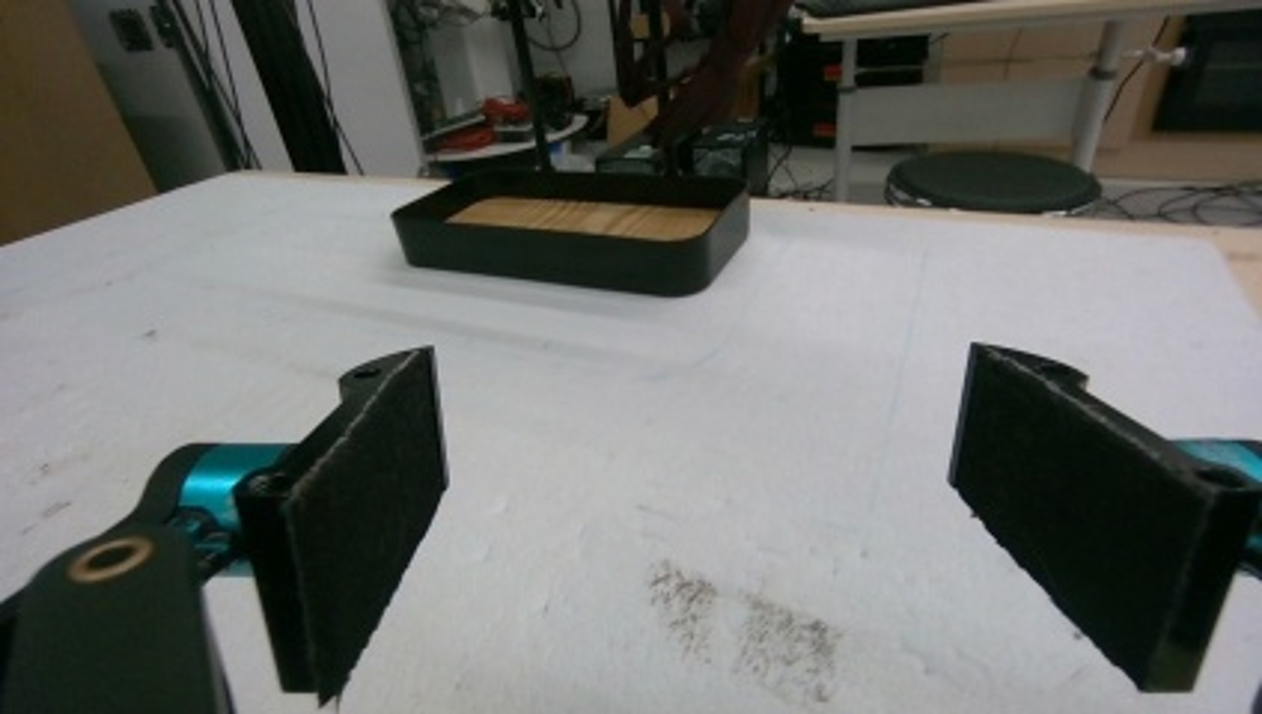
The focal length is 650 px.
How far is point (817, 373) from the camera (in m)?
0.252
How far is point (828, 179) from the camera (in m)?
2.383
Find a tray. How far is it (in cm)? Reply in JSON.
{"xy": [549, 239], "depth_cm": 32.9}
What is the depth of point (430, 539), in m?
0.197
